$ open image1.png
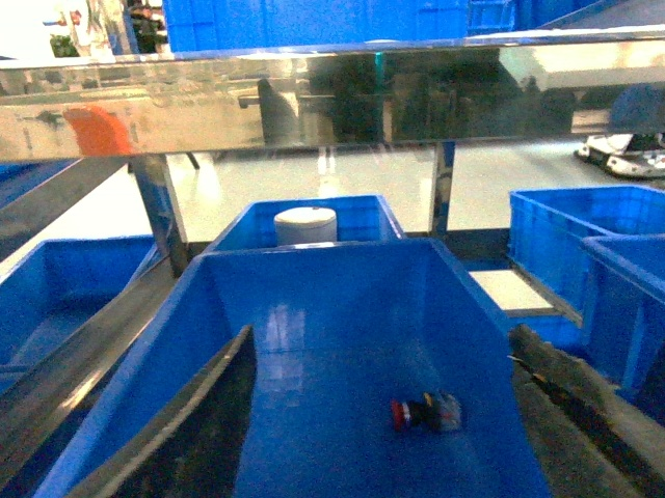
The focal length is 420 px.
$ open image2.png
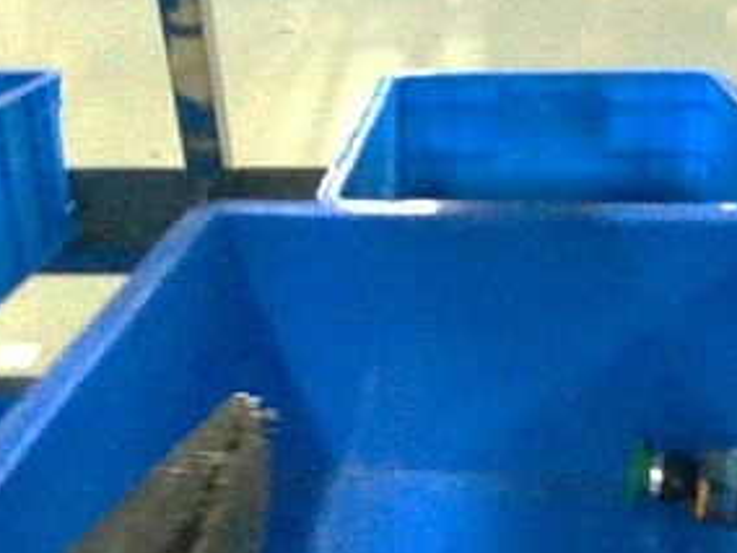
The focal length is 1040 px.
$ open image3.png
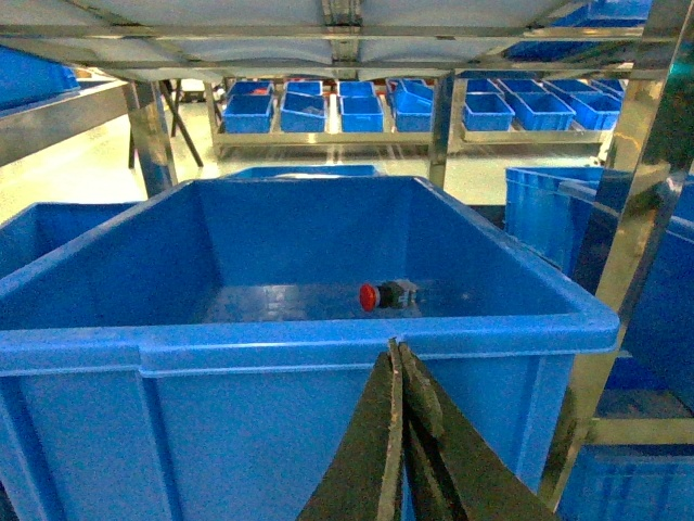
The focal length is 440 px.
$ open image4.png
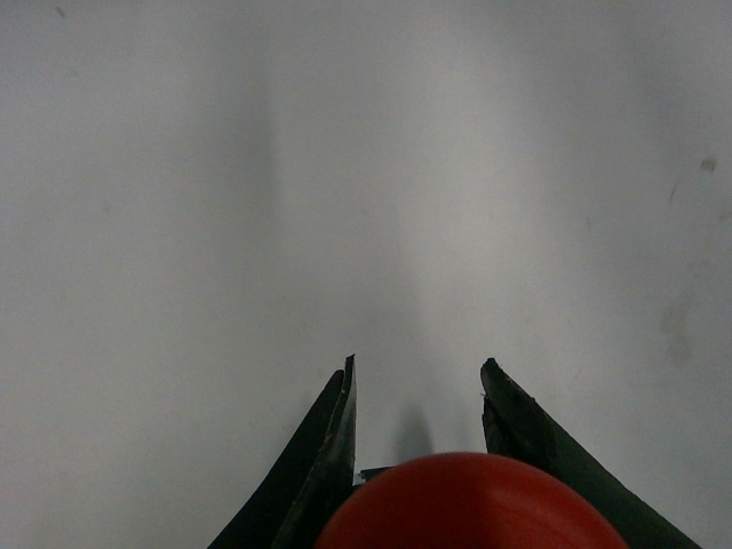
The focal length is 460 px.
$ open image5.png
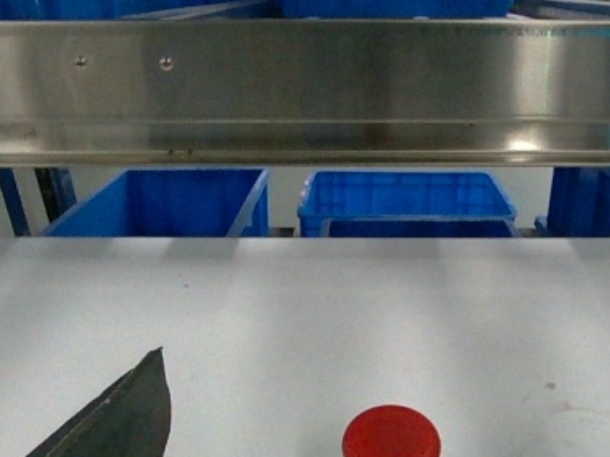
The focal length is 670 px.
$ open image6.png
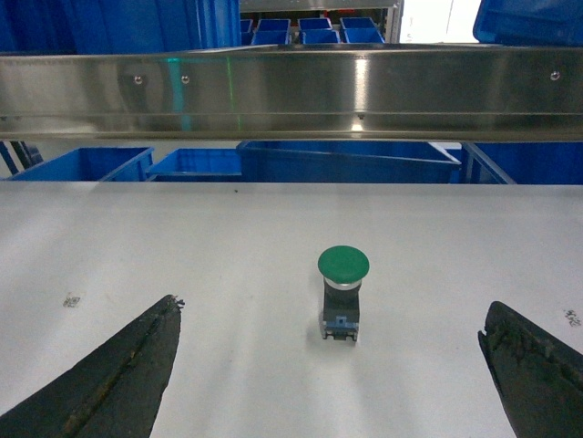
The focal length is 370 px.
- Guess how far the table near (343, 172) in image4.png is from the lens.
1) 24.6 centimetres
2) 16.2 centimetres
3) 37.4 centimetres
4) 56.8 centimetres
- 2
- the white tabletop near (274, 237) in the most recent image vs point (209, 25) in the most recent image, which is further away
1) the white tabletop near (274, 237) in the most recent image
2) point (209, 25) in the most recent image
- 2
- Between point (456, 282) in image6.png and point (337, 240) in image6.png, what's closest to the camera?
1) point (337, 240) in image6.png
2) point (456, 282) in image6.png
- 2
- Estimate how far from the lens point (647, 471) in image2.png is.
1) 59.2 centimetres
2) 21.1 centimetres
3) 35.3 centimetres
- 1
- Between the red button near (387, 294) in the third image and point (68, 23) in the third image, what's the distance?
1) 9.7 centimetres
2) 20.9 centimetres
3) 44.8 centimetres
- 3
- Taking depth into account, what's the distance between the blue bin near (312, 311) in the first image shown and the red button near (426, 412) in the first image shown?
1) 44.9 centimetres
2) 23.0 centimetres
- 2
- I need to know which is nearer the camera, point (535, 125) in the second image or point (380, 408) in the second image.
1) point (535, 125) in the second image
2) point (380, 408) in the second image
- 2
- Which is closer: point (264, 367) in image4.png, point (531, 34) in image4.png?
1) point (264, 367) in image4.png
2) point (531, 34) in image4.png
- 1
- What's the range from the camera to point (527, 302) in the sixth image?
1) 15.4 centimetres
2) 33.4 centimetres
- 2
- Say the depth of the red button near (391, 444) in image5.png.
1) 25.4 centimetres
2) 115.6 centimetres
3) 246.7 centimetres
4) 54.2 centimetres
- 1
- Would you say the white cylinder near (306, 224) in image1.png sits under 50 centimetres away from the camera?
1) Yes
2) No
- 2
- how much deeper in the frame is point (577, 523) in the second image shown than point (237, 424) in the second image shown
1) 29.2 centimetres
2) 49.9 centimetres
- 2
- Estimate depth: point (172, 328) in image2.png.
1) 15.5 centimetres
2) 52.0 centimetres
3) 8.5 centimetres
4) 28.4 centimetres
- 2
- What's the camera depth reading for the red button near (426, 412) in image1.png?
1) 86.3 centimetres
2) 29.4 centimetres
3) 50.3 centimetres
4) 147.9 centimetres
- 3
